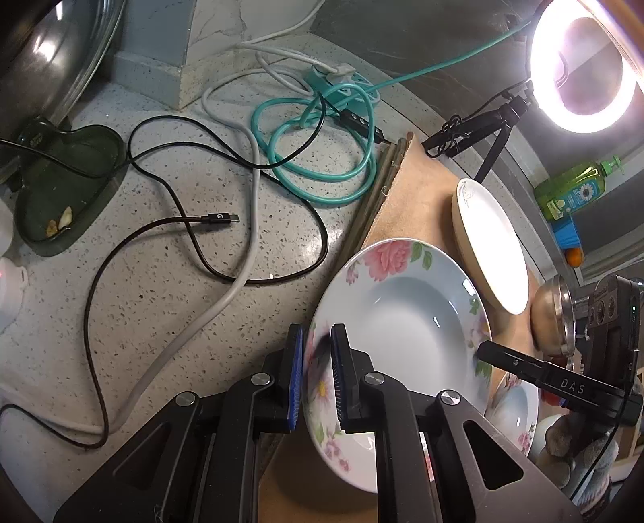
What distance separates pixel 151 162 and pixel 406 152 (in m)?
0.257

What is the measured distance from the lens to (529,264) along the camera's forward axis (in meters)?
0.444

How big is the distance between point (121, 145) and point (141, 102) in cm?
8.3

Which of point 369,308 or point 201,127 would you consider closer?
point 369,308

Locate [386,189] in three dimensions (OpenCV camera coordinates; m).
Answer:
(0.061, -0.069, 0.208)

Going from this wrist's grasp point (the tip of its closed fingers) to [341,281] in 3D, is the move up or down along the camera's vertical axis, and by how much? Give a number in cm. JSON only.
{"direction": "up", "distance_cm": 2.6}

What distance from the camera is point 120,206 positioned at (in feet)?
0.483

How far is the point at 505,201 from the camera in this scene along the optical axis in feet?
1.330

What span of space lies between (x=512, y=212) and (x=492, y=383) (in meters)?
0.421

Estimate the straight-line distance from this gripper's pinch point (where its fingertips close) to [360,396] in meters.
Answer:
0.058

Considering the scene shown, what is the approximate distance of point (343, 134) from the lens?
0.911 feet

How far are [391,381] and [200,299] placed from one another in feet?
0.442

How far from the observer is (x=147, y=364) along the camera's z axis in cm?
12.7

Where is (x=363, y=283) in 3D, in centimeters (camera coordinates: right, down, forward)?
(2.8, 1.0, 15.2)

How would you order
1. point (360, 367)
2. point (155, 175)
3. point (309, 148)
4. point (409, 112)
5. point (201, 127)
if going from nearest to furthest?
point (360, 367) → point (155, 175) → point (201, 127) → point (309, 148) → point (409, 112)

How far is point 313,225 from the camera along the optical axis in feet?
0.701

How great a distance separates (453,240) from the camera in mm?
240

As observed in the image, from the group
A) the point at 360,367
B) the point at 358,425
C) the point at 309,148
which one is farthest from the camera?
the point at 309,148

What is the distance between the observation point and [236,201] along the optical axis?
0.627 ft

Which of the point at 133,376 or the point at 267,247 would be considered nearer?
the point at 133,376

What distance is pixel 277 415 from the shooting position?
66 mm

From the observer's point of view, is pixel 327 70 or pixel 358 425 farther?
pixel 327 70

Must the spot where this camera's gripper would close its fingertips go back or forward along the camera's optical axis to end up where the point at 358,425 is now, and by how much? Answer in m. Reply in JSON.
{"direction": "back", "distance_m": 0.064}

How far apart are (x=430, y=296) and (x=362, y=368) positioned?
0.383 ft

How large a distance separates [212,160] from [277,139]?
7.4cm

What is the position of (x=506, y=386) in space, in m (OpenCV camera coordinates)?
(0.197, 0.124, 0.178)

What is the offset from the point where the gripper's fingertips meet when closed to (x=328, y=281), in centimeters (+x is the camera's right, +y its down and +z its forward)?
(0.9, -2.3, 7.1)
